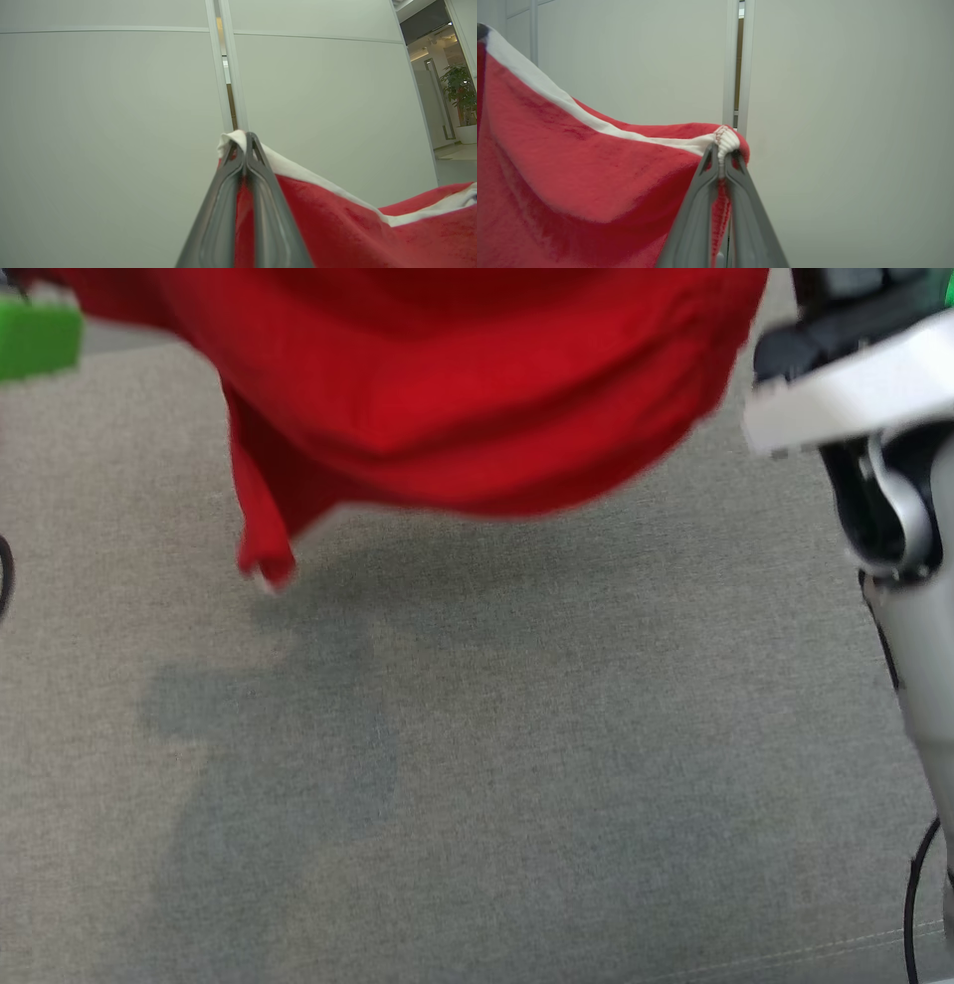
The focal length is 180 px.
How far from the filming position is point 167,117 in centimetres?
52.0

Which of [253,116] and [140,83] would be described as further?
[253,116]

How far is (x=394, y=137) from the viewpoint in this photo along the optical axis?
0.785m

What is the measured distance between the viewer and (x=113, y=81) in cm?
49.1

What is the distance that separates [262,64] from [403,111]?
0.698 metres

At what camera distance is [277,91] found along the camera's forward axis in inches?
25.66

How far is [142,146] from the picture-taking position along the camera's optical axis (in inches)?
19.58

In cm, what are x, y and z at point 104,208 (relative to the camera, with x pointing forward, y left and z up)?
(47.3, 35.7, -21.5)

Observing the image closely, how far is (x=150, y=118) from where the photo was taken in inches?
19.97

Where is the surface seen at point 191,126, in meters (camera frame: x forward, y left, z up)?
(0.537, 0.138, 0.003)

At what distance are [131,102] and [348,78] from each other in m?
0.804

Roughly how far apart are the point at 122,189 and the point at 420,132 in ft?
3.955

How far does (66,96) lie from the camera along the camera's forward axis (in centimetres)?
45.6

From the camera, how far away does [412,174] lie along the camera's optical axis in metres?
0.791

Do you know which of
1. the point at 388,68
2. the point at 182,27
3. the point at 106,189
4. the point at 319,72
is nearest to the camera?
the point at 106,189

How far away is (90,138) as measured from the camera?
0.463 m

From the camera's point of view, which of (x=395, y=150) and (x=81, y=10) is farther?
(x=395, y=150)

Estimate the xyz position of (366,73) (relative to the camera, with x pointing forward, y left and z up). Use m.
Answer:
(0.778, -0.560, 0.239)

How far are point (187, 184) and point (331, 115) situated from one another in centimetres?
58.1

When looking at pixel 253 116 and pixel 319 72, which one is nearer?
pixel 253 116

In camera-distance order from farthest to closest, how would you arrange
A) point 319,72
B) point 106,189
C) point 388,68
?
point 388,68 > point 319,72 > point 106,189

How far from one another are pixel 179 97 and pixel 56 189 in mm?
392

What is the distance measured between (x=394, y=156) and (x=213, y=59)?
2.798ft
